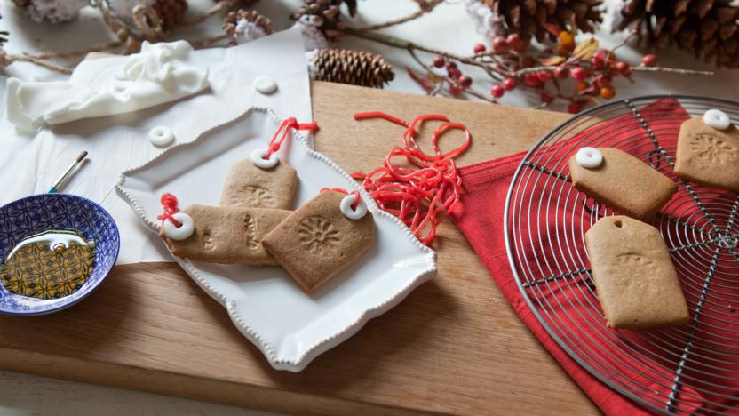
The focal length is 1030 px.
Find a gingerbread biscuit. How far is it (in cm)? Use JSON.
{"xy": [227, 235], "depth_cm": 72.5}
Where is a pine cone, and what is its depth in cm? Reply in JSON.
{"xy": [351, 68], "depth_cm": 88.9}
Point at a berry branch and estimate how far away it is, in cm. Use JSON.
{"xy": [528, 68], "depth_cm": 91.8}
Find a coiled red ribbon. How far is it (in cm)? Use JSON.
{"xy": [419, 182], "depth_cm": 80.2}
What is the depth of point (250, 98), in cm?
85.8
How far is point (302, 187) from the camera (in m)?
0.784
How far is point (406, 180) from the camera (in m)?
0.803
